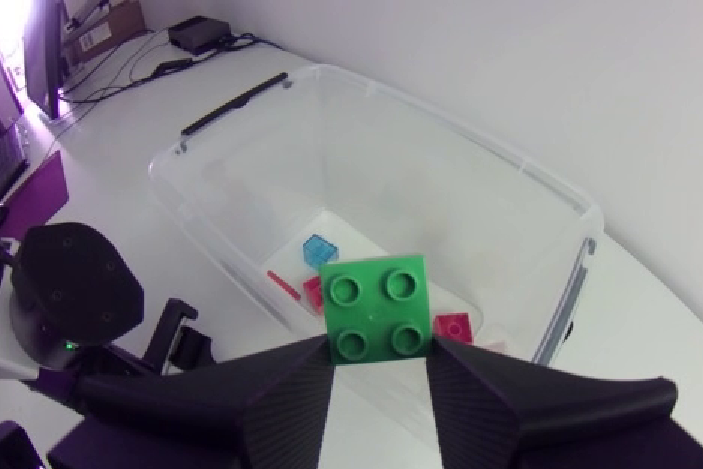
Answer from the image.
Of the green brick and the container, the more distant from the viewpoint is the container.
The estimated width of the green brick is 0.03 meters.
